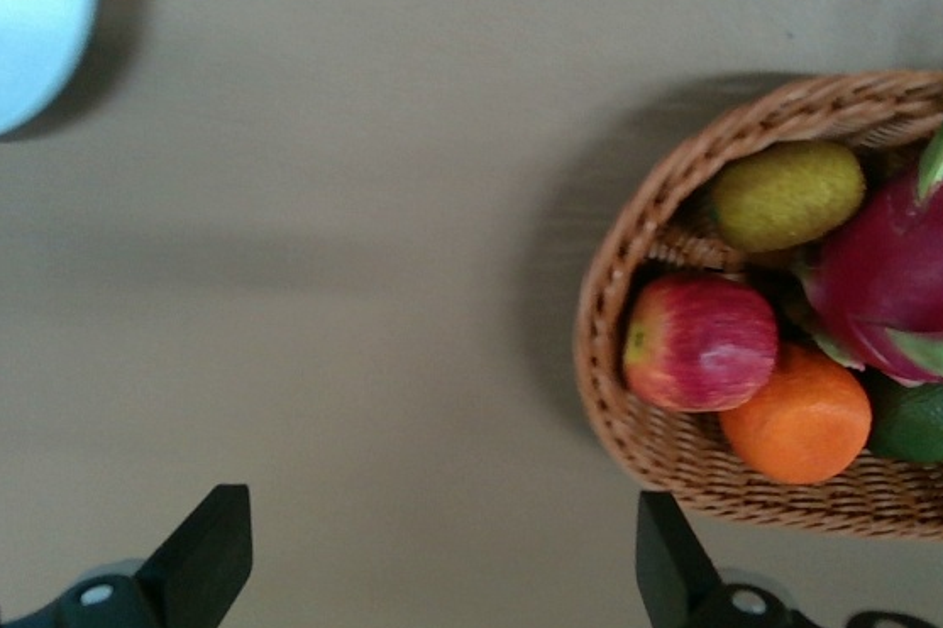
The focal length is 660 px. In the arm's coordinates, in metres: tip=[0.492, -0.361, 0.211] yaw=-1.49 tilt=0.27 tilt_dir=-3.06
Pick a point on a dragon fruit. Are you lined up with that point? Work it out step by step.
Dragon fruit: at (915, 285)
Going straight down, the gripper lands at: (466, 255)
Error right in the picture ≈ 0.189 m
Error up in the picture ≈ 0.015 m, after correcting for the viewing angle (in raw pixels, the point is below the landing spot)
Picture right, in the arm's axes = (cos(yaw), sin(yaw)) = (cos(-1.49), sin(-1.49)) = (0.081, -0.997)
Picture up, in the arm's axes = (-sin(yaw), cos(yaw)) = (0.997, 0.081)
Move = error right × picture right + error up × picture up = 0.189 × (0.081, -0.997) + 0.015 × (0.997, 0.081) = (0.030, -0.187) m
New position = tip + move = (0.492, -0.361) + (0.030, -0.187) = (0.522, -0.548) m
Length of the move = √(0.030² + (-0.187)²) = 0.189 m
Lined up (within 0.02 m)? 0.189 ≥ 0.02, so no
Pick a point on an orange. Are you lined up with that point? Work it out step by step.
Orange: at (803, 429)
Going straight down, the gripper lands at: (466, 255)
Error right in the picture ≈ 0.165 m
Error up in the picture ≈ -0.069 m
Picture right, in the arm's axes = (cos(yaw), sin(yaw)) = (cos(-1.49), sin(-1.49)) = (0.081, -0.997)
Picture up, in the arm's axes = (-sin(yaw), cos(yaw)) = (0.997, 0.081)
Move = error right × picture right + error up × picture up = 0.165 × (0.081, -0.997) + (-0.069) × (0.997, 0.081) = (-0.055, -0.170) m
New position = tip + move = (0.492, -0.361) + (-0.055, -0.170) = (0.437, -0.531) m
Length of the move = √((-0.055)² + (-0.170)²) = 0.179 m
Lined up (within 0.02 m)? 0.179 ≥ 0.02, so no
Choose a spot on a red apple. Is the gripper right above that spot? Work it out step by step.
Red apple: at (701, 347)
Going straight down, the gripper lands at: (466, 255)
Error right in the picture ≈ 0.108 m
Error up in the picture ≈ -0.020 m
Picture right, in the arm's axes = (cos(yaw), sin(yaw)) = (cos(-1.49), sin(-1.49)) = (0.081, -0.997)
Picture up, in the arm's axes = (-sin(yaw), cos(yaw)) = (0.997, 0.081)
Move = error right × picture right + error up × picture up = 0.108 × (0.081, -0.997) + (-0.020) × (0.997, 0.081) = (-0.011, -0.109) m
New position = tip + move = (0.492, -0.361) + (-0.011, -0.109) = (0.481, -0.470) m
Length of the move = √((-0.011)² + (-0.109)²) = 0.110 m
Lined up (within 0.02 m)? 0.110 ≥ 0.02, so no
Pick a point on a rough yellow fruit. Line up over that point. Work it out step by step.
Rough yellow fruit: at (779, 197)
Going straight down, the gripper lands at: (466, 255)
Error right in the picture ≈ 0.141 m
Error up in the picture ≈ 0.046 m
Picture right, in the arm's axes = (cos(yaw), sin(yaw)) = (cos(-1.49), sin(-1.49)) = (0.081, -0.997)
Picture up, in the arm's axes = (-sin(yaw), cos(yaw)) = (0.997, 0.081)
Move = error right × picture right + error up × picture up = 0.141 × (0.081, -0.997) + 0.046 × (0.997, 0.081) = (0.057, -0.137) m
New position = tip + move = (0.492, -0.361) + (0.057, -0.137) = (0.549, -0.498) m
Length of the move = √(0.057² + (-0.137)²) = 0.148 m
Lined up already (within 0.02 m)? 0.148 ≥ 0.02, so no
